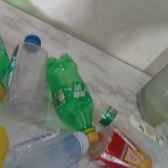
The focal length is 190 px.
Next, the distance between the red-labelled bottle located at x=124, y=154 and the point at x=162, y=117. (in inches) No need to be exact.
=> 8 inches
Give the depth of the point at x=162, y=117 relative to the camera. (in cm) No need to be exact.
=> 42 centimetres
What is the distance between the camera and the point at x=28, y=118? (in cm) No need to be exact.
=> 29 centimetres
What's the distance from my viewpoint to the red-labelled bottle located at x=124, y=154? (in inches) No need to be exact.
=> 11 inches
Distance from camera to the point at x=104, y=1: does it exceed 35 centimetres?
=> Yes
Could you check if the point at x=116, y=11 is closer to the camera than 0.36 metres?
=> No
